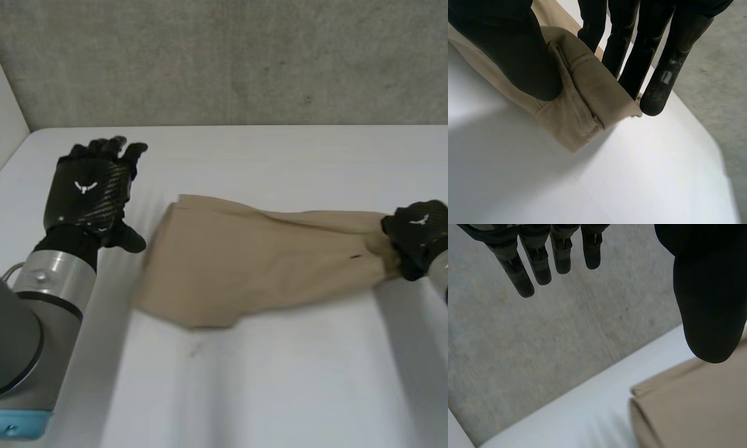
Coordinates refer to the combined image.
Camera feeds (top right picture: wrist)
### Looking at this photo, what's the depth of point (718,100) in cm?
About 57.4cm

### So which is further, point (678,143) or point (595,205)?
Point (678,143)

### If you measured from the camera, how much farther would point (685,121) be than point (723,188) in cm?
About 9.6cm

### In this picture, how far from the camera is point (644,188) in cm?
About 24.7cm

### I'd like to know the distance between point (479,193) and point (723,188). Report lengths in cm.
About 49.9cm

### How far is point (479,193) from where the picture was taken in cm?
About 13.2cm

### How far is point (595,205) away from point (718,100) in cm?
About 56.3cm

